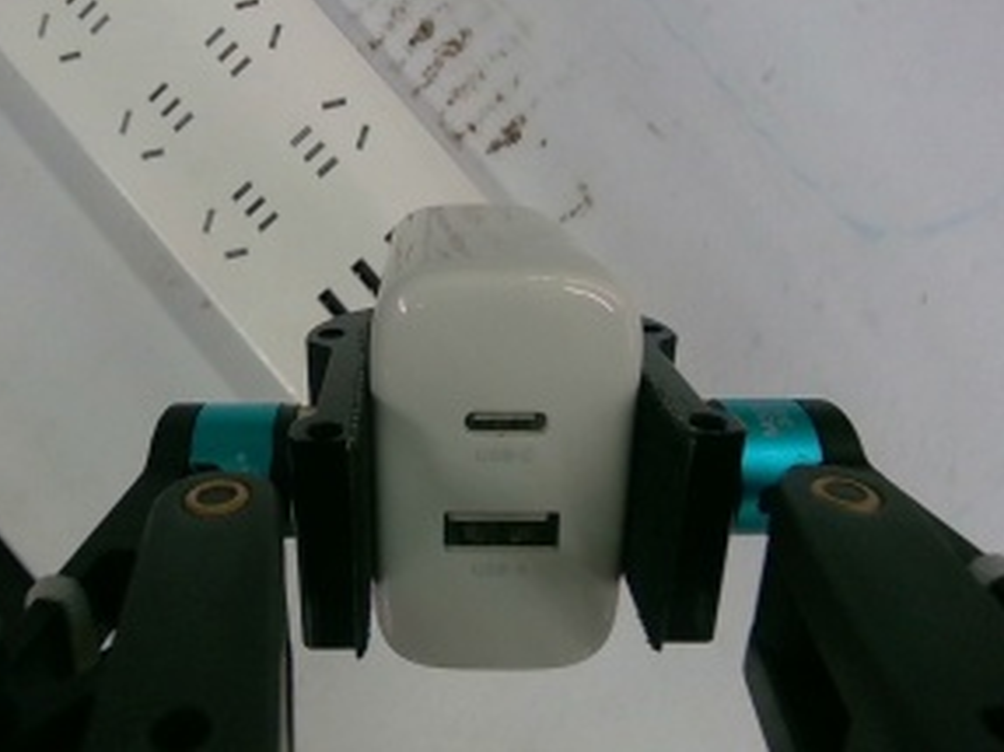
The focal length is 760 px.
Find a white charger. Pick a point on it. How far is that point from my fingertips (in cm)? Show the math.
Where the fingertips would meet: pixel (464, 375), depth ≈ 11.2 cm
White charger: pixel (505, 330), depth ≈ 8.6 cm
Ahead = object depth − fingertip depth = 8.6 − 11.2 = -2.6 cm
Right of the fingertips ≈ 0.3 cm
Down from the fingertips ≈ -0.7 cm
Straight-line distance = √(ahead² + right² + down²) = √((-2.6)² + 0.3² + (-0.7)²) = 2.7 cm
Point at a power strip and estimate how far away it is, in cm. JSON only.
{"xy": [264, 152], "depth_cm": 23.5}
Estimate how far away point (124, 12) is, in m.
0.24
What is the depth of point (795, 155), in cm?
24.3
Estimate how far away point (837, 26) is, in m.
0.24
